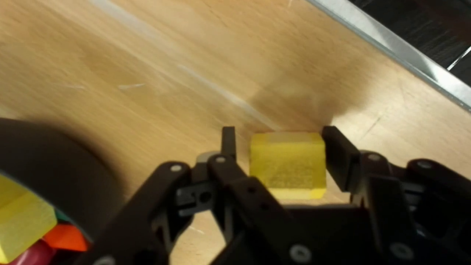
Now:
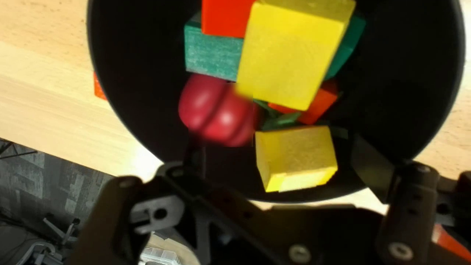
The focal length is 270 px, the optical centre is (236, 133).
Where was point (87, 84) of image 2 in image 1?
out of view
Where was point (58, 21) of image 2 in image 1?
out of view
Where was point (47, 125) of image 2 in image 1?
out of view
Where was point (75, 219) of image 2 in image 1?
out of view
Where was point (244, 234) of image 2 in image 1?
on the gripper
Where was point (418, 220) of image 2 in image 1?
on the gripper
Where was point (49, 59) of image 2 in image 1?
out of view
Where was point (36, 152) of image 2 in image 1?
out of view
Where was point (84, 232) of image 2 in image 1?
on the gripper
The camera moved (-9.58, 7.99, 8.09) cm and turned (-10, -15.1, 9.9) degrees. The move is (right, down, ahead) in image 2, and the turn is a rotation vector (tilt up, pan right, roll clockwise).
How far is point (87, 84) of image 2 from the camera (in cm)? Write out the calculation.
Same point in image 1: out of view, so can't triangulate
Depth by eye: about 24.6 cm
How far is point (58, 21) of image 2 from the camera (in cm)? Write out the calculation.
Same point in image 1: out of view, so can't triangulate
Depth by eye: about 20.6 cm
